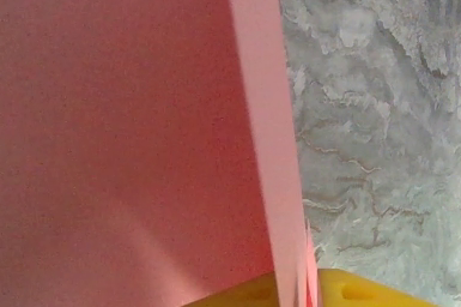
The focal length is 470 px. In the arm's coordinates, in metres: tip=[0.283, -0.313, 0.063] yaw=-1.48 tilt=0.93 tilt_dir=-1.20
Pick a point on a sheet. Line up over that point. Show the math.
Sheet: at (89, 166)
Spot straight below the gripper: (176, 236)
Gap right in the image ≈ -0.020 m
Gap up in the image ≈ 0.023 m
Image right, in the arm's axes = (cos(yaw), sin(yaw)) = (cos(-1.48), sin(-1.48)) = (0.091, -0.996)
Image up, in the arm's axes = (-sin(yaw), cos(yaw)) = (0.996, 0.091)
Move = gap right * image right + gap up * image up = -0.020 * (0.091, -0.996) + 0.023 * (0.996, 0.091) = (0.021, 0.022) m
New position = tip + move = (0.283, -0.313) + (0.021, 0.022) = (0.304, -0.291) m
Length of the move = sqrt(0.021^2 + 0.022^2) = 0.030 m
Already lined up (within 0.02 m)? 0.030 >= 0.02, so no
